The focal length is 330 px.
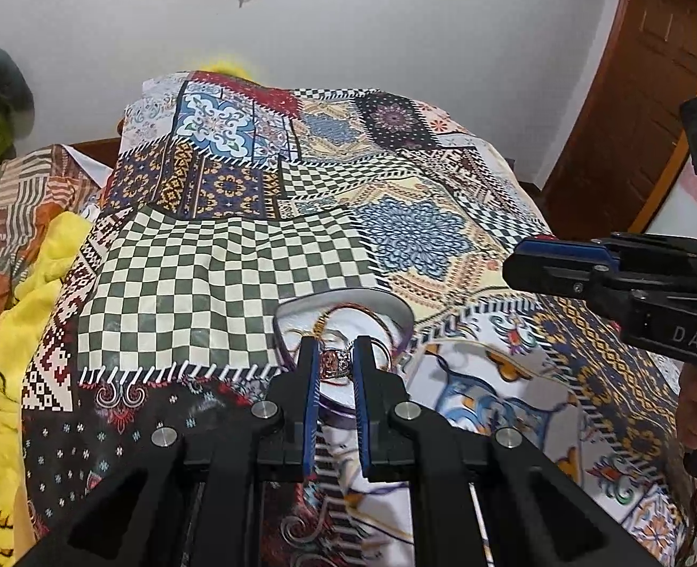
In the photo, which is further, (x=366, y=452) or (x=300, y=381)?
(x=300, y=381)

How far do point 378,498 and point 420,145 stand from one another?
0.647 m

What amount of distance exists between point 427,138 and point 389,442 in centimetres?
69.7

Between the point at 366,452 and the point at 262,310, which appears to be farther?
the point at 262,310

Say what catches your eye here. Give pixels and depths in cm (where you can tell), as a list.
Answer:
- purple box (393, 312): 24.6 cm
- ring (335, 362)

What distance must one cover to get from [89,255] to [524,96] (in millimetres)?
2040

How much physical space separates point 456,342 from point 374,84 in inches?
54.11

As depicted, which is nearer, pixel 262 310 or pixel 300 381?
pixel 300 381

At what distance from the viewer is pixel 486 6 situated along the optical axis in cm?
102.2

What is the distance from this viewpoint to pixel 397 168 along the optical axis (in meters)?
0.461

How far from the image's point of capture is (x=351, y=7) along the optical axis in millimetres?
958

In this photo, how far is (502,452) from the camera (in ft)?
0.211

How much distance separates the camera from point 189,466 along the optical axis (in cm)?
6.3

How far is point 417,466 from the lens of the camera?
6.5 cm

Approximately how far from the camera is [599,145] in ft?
4.656

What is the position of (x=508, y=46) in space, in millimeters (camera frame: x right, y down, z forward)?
(837, -1189, 1201)

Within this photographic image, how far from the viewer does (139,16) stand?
71.6 centimetres

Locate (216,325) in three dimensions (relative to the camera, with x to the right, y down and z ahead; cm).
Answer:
(-9.9, 3.3, 23.2)
